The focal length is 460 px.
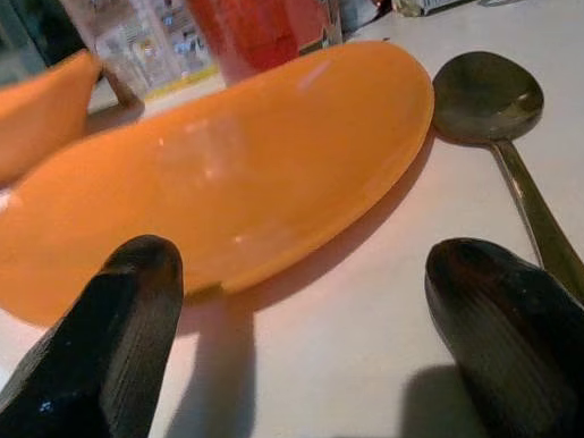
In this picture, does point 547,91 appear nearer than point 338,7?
Yes

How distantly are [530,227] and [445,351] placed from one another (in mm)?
45

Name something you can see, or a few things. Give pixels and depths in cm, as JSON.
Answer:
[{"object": "dark metal spoon", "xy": [490, 100], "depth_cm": 17.4}]

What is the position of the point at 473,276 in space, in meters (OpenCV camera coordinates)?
(0.033, 0.010, 0.085)

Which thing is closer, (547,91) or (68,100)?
(547,91)

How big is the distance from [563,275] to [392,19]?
1.097 feet

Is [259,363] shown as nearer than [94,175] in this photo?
Yes

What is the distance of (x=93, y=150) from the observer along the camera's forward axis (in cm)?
29.0

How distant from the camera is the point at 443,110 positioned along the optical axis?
18.2 centimetres

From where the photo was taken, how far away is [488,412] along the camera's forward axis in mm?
84

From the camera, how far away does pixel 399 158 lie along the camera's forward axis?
0.153 meters

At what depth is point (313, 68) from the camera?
27.9 cm

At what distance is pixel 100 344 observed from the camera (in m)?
0.064

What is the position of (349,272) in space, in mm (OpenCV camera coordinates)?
(16, 15, 130)

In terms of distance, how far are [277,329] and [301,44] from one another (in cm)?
26.4

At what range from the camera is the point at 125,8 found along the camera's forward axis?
1.330 ft

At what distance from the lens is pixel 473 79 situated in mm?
186

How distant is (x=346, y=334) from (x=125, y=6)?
399 mm
